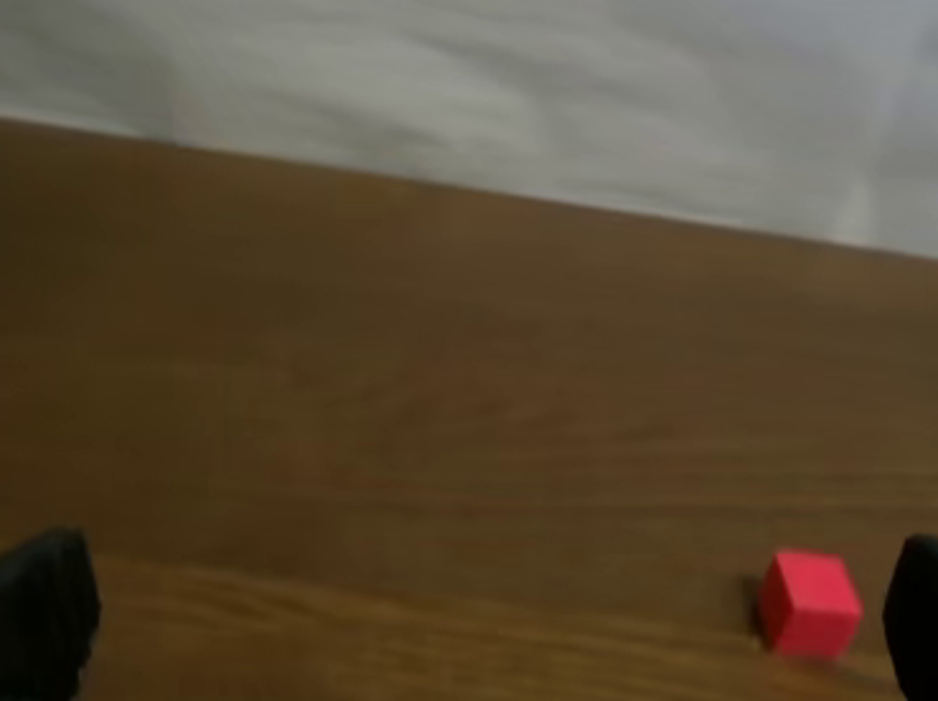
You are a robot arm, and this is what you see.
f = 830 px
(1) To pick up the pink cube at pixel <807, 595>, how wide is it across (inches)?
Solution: 1.4
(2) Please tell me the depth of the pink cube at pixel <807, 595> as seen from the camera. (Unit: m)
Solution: 0.301
